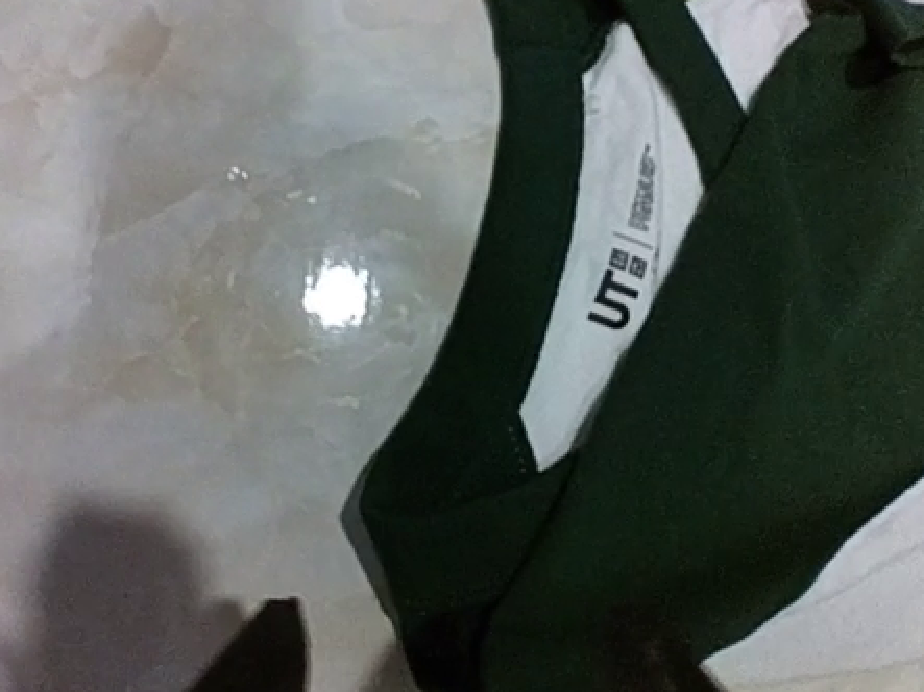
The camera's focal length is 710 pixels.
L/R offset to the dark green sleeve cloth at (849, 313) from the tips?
right by 12.0cm

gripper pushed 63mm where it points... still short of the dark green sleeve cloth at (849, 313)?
yes

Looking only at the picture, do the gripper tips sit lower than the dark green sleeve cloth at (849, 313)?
yes

